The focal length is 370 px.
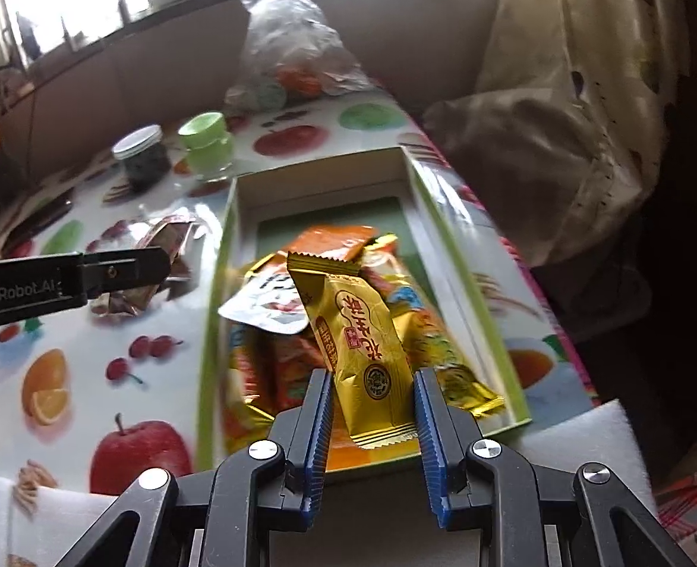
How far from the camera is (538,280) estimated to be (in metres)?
0.553

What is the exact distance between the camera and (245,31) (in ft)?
1.705

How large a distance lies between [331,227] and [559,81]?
1.711 ft

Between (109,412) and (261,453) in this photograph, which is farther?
(109,412)

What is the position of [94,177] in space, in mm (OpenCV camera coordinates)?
(-424, -174, 482)

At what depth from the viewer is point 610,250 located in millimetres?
518

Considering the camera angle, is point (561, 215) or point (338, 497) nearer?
point (338, 497)

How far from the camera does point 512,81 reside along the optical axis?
56.0 cm

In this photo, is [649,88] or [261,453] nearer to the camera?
[261,453]

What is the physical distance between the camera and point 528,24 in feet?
1.577

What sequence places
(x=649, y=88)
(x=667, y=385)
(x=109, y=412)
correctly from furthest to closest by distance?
(x=667, y=385)
(x=649, y=88)
(x=109, y=412)

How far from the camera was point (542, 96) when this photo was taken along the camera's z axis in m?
0.474

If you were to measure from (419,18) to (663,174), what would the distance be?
21.17 inches

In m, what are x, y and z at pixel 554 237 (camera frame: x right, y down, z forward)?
(0.315, -0.071, 0.497)

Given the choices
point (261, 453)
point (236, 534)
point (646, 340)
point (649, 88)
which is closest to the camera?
point (236, 534)

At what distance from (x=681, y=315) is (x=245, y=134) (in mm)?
879

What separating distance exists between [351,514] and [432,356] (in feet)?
0.280

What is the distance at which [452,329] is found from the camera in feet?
0.672

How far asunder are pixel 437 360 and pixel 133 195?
419mm

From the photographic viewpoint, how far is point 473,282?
0.185 metres

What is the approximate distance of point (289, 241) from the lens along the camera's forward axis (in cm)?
27.9

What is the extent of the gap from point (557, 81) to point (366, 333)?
0.629 metres

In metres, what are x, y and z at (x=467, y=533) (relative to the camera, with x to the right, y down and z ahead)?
(0.051, 0.110, 0.127)
